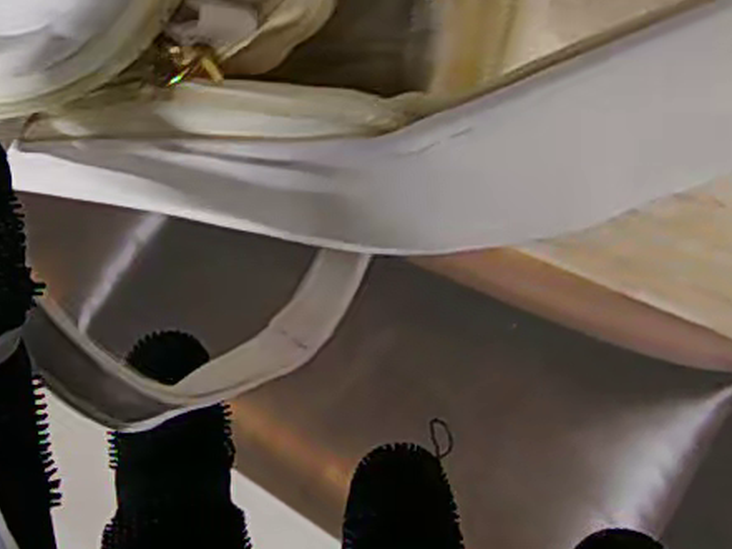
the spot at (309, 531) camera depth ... 57.1 centimeters.
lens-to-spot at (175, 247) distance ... 68.4 centimeters.
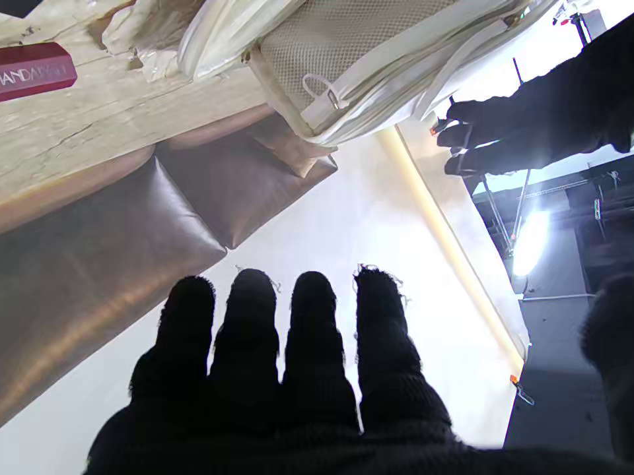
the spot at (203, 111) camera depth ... 56.4 centimeters.
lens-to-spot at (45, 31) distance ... 18.4 centimeters.
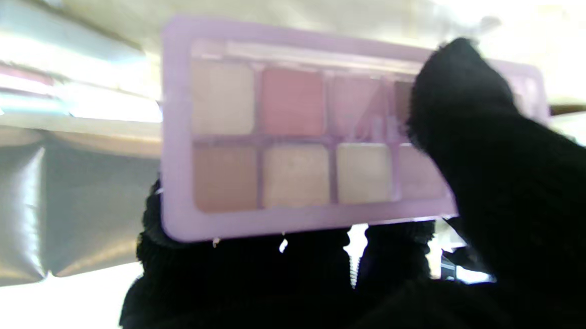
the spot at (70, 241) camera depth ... 41.3 centimeters.
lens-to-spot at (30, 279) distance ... 37.5 centimeters.
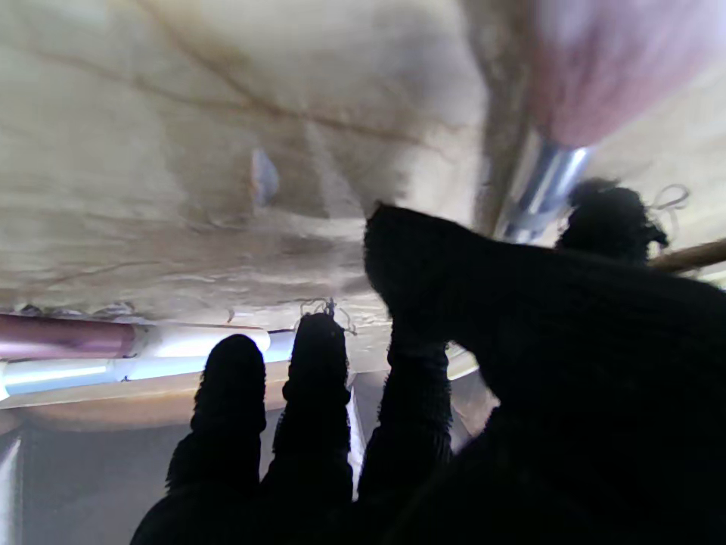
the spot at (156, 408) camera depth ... 45.8 centimeters.
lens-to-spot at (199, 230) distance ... 8.7 centimeters.
